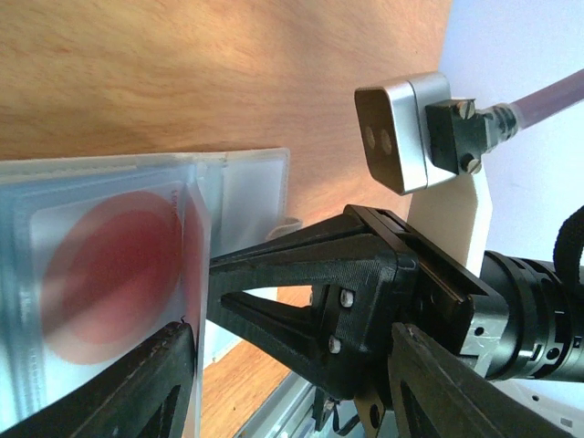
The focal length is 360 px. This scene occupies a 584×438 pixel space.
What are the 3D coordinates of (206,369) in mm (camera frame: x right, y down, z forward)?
(-42, 78, 181)

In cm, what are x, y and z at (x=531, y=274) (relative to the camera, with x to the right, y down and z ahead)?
(10.6, 2.5, 15.5)

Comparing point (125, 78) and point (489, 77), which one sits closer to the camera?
point (125, 78)

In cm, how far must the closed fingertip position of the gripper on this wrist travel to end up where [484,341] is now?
6.1

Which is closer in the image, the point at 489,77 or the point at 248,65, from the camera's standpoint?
the point at 248,65

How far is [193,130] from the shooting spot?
136 mm

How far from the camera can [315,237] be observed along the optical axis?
15.0 cm

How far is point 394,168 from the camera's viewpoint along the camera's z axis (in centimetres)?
12.9

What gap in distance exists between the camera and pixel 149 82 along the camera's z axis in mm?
114

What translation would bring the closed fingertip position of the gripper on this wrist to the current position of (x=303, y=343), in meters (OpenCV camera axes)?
(0.005, 0.019, 0.052)

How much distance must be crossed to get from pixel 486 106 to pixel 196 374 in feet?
2.08

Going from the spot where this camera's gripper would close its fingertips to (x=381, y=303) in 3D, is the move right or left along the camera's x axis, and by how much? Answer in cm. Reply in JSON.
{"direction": "right", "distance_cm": 3.2}

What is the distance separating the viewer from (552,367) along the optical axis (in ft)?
0.47

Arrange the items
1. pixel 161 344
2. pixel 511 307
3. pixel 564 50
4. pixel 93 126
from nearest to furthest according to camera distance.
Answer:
1. pixel 161 344
2. pixel 93 126
3. pixel 511 307
4. pixel 564 50

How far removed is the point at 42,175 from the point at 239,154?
3.27 inches

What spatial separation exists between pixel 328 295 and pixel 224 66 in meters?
0.10

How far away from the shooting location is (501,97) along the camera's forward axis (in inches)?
22.31

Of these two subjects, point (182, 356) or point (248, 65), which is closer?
point (182, 356)

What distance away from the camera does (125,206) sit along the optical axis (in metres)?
0.12

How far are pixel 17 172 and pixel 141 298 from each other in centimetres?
6.0

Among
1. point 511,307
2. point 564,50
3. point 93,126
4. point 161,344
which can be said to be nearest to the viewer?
point 161,344

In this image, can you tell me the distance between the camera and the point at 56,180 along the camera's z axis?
9.4cm

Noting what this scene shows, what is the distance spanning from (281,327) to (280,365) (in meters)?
0.14

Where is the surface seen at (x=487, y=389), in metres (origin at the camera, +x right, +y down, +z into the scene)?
(0.034, 0.030, 0.061)

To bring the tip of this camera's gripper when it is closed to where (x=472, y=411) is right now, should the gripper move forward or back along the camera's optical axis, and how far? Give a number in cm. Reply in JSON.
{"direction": "back", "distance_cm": 3.7}

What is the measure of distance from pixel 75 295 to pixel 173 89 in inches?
2.89

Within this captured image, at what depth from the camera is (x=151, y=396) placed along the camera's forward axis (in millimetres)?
76
